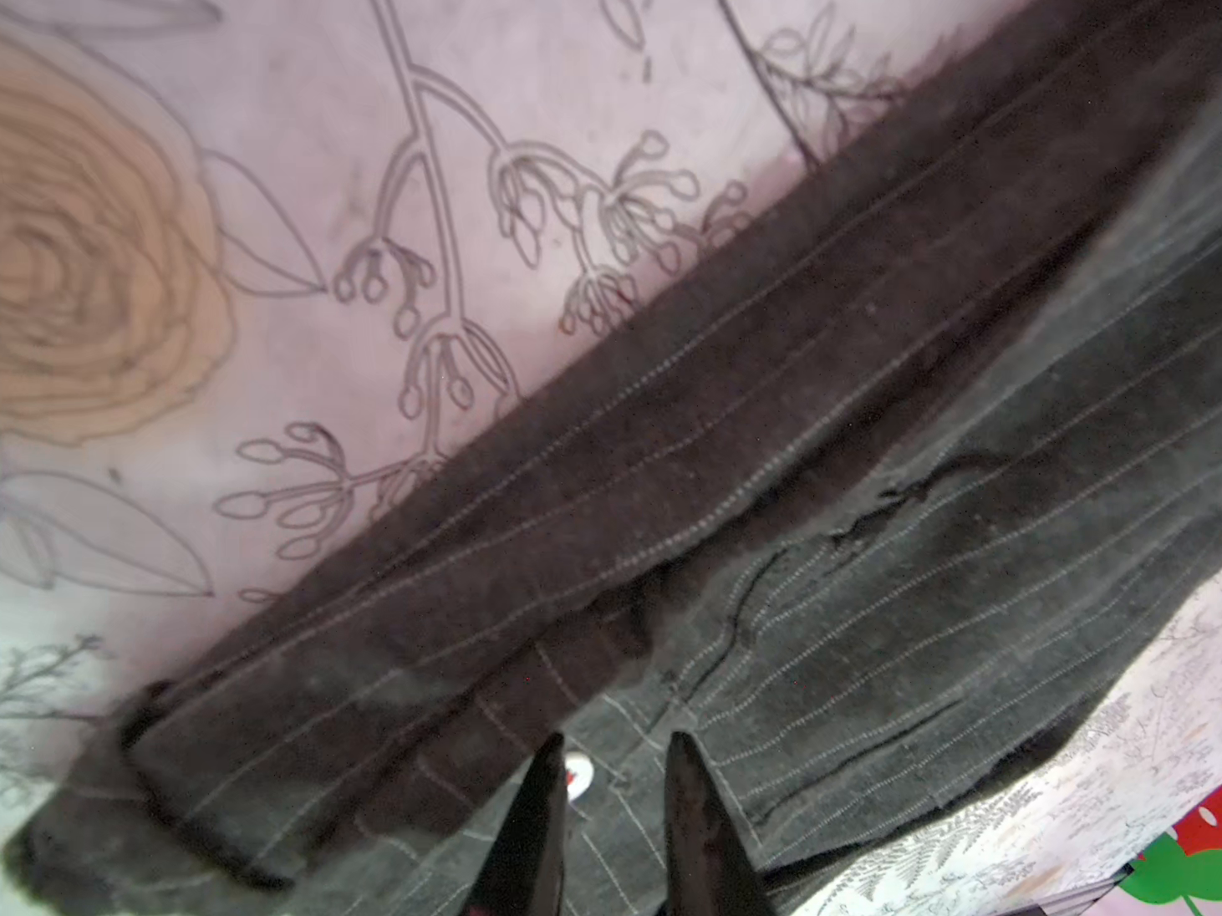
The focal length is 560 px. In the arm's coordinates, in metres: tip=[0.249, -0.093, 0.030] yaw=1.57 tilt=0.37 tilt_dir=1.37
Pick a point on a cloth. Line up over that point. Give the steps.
Cloth: at (284, 753)
Where the gripper would land: (595, 709)
Gap right in the image ≈ -0.045 m
Gap up in the image ≈ 0.018 m (measured parallel to the ground, though from here the point appears below the landing spot)
Image right, in the arm's axes = (cos(yaw), sin(yaw)) = (cos(1.57), sin(1.57)) = (0.001, 1.000)
Image up, in the arm's axes = (-sin(yaw), cos(yaw)) = (-1.000, 0.001)
Move = gap right × image right + gap up × image up = -0.045 × (0.001, 1.000) + 0.018 × (-1.000, 0.001) = (-0.018, -0.045) m
Target = tip + move = (0.249, -0.093) + (-0.018, -0.045) = (0.231, -0.138) m
Length of the move = √((-0.018)² + (-0.045)²) = 0.048 m
Lined up to begin with (within 0.02 m)? 0.048 ≥ 0.02, so no
